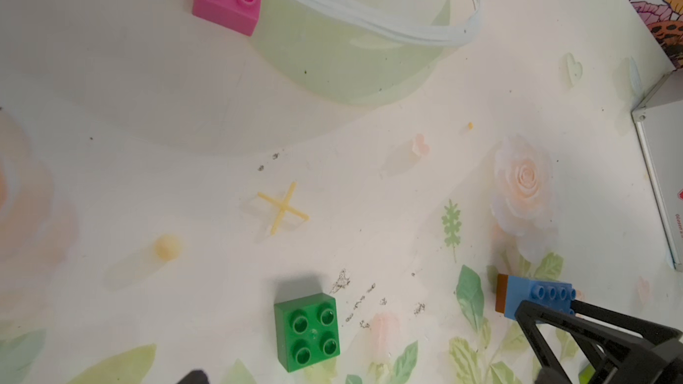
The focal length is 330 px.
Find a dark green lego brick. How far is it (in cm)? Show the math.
Position in the image: (307, 319)
Opposite edges: (276, 336), (338, 328)
Size in pixels = sqrt((338 - 276)^2 + (336 - 328)^2) = 63 px
Actual size ≈ 3.4 cm
Depth = focal length * actual size / size in pixels = 330 * 3.4 / 63 = 17.8 cm
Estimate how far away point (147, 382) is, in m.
0.163
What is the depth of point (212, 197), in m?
0.182
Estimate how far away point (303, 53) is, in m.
0.214
